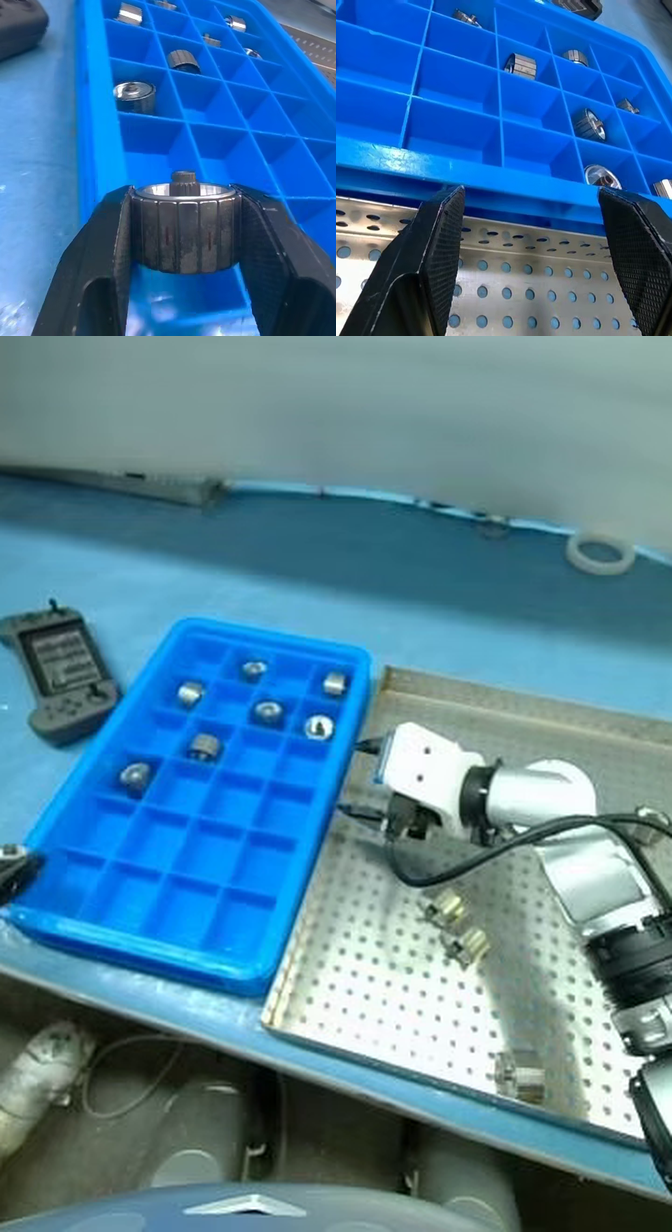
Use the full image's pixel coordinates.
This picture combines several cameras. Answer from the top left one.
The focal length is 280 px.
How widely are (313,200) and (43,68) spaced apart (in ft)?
0.720

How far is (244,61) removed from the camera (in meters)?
0.271

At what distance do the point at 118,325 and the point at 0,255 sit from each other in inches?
3.81

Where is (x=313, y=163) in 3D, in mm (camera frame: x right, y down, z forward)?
(105, -3, 203)

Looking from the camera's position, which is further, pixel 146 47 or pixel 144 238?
pixel 146 47

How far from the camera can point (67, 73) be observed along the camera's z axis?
0.221 m

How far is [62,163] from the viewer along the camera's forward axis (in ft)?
0.557

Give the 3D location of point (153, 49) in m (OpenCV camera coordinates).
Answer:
(-0.012, -0.099, 0.229)

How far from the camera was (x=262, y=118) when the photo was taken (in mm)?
246

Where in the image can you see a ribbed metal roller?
(184, 235)

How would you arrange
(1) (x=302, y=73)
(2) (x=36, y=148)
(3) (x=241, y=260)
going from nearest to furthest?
(3) (x=241, y=260) → (2) (x=36, y=148) → (1) (x=302, y=73)

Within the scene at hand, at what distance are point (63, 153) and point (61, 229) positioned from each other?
2.08 inches

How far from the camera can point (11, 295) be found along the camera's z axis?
119 millimetres

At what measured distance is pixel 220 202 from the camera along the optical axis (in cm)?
7.5

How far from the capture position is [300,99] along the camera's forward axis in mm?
257

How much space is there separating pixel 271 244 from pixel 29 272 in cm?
11.6

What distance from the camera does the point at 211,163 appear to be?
20.8 centimetres

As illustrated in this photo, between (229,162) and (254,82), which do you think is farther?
(254,82)
